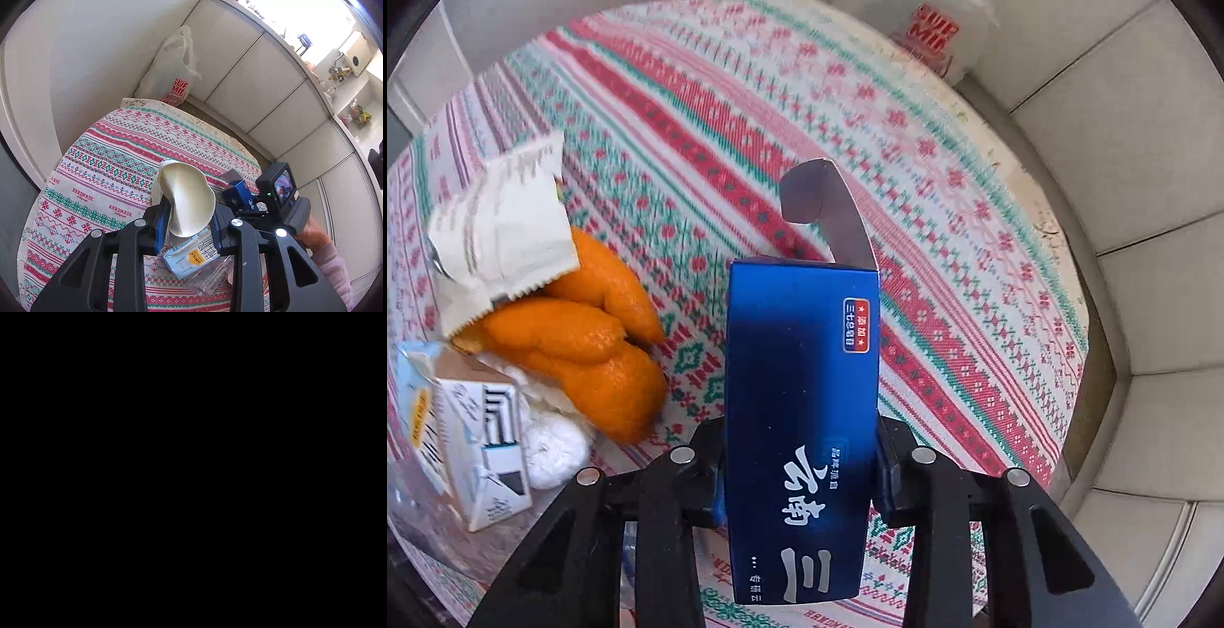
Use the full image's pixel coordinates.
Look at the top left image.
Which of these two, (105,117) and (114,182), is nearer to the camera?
(114,182)

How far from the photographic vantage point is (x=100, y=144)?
0.266 m

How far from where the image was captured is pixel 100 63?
0.294 meters

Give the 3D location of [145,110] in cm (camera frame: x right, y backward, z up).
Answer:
(-12.4, -39.3, 13.5)

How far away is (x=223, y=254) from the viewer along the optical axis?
0.066m

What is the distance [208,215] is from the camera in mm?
100

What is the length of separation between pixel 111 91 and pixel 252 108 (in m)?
0.860

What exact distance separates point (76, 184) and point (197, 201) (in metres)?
0.219

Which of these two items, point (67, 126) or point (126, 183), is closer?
point (126, 183)

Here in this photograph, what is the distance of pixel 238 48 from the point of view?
2.117ft

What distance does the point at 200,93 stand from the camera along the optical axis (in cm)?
92.2

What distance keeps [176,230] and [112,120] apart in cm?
33.1

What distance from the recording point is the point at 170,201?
0.100 m

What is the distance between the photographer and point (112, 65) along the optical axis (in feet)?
1.187

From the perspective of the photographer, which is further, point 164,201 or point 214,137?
point 214,137

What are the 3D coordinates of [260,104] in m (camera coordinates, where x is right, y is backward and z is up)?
(0.484, -0.872, 0.367)

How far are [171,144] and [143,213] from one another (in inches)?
7.28
